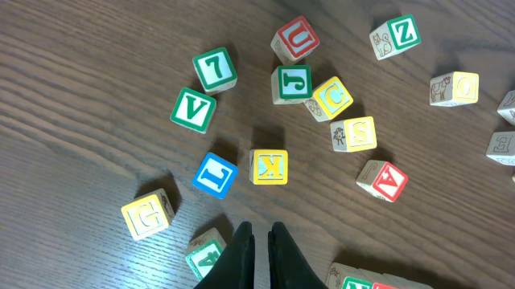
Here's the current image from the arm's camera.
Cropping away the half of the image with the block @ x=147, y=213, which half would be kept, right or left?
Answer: right
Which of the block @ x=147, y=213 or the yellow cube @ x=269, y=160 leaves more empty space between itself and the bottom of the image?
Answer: the yellow cube
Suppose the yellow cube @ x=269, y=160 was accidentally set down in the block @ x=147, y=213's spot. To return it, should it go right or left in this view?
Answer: right
